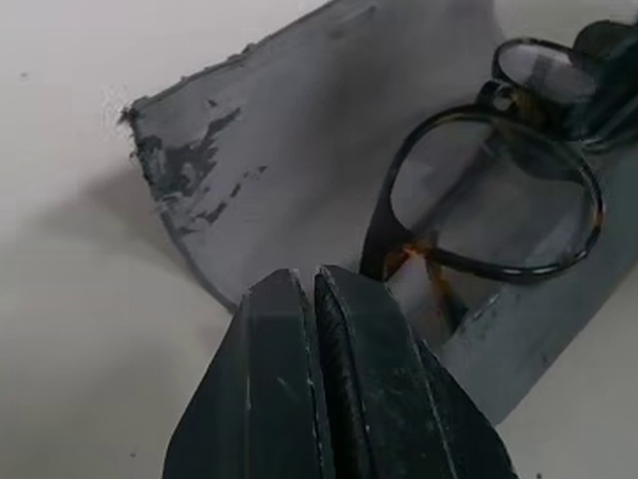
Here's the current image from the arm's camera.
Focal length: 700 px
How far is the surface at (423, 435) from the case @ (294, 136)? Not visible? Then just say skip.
Around 5.2 inches.
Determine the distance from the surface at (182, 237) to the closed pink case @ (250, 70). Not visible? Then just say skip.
skip
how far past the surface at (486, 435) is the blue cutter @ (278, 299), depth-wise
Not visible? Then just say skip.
skip
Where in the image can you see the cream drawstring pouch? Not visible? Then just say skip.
skip
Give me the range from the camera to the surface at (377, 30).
Around 7.8 inches.
